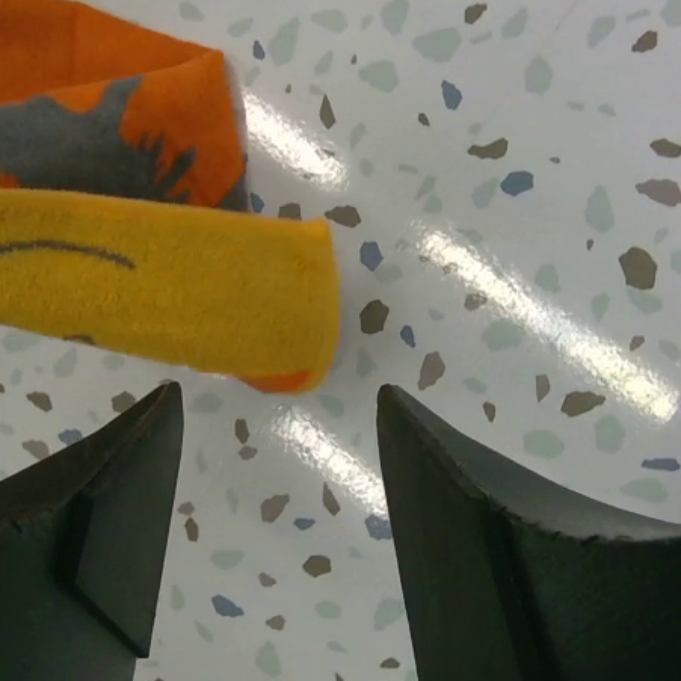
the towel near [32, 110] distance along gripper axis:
5 in.
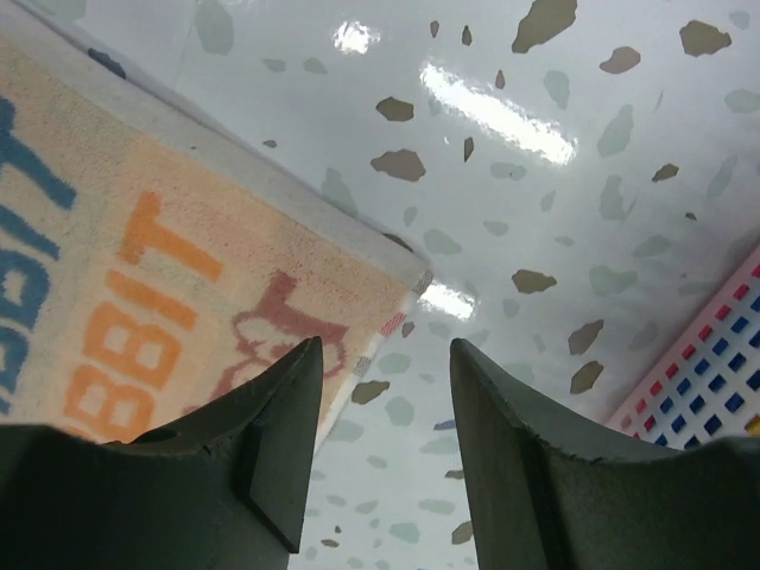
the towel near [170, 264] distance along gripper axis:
2 in.
